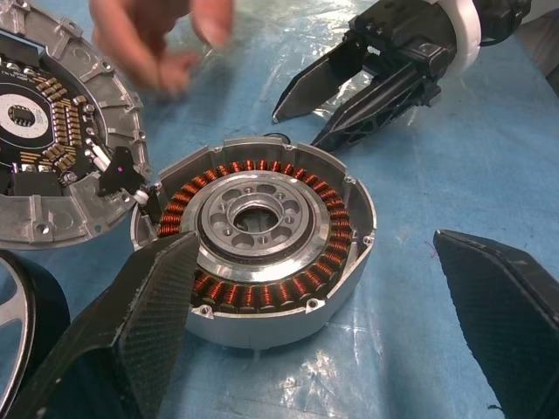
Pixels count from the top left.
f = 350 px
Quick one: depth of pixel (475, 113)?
About 24.3 cm from the camera.
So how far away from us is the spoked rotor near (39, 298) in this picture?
9.4 cm.
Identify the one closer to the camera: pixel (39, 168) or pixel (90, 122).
Pixel (39, 168) is nearer the lens.
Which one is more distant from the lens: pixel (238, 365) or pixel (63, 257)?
The more distant is pixel (63, 257).
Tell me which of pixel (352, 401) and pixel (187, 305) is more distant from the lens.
Pixel (352, 401) is farther.
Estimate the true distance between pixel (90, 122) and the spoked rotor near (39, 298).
Roughly 6.9 cm in a straight line.
